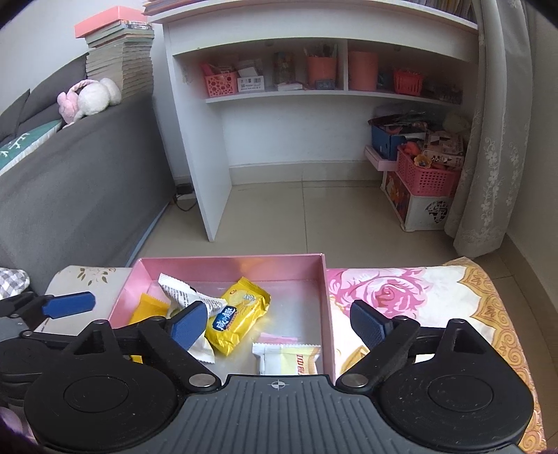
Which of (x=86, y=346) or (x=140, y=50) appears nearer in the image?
(x=86, y=346)

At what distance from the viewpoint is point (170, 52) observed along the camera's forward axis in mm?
489

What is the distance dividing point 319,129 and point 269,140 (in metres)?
0.22

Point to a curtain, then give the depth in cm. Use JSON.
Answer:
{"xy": [488, 157], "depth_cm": 49.0}

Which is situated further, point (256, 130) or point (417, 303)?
point (256, 130)

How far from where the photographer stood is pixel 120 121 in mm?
658

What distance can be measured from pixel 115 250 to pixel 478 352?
33.42 inches

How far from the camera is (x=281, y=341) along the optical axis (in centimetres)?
25.9

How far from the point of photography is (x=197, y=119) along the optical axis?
0.73 meters

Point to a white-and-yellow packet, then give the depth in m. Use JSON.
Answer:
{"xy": [289, 358], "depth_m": 0.214}

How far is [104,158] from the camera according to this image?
2.012 feet

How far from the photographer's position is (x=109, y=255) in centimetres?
66.2

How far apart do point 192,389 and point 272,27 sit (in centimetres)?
67.2

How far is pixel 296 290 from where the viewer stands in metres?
0.32

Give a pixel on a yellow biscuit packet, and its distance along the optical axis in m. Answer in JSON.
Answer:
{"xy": [237, 318], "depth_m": 0.268}

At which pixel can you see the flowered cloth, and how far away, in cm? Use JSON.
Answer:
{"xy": [419, 297], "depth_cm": 29.9}

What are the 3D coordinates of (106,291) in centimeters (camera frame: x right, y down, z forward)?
(-26.9, 7.8, 33.5)

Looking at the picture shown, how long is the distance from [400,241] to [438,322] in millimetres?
637

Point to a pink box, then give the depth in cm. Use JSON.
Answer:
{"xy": [230, 260], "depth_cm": 32.0}

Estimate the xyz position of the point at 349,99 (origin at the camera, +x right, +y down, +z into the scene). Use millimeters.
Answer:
(285, -574, 916)

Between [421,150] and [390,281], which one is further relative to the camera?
[421,150]

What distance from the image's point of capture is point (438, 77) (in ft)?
2.33
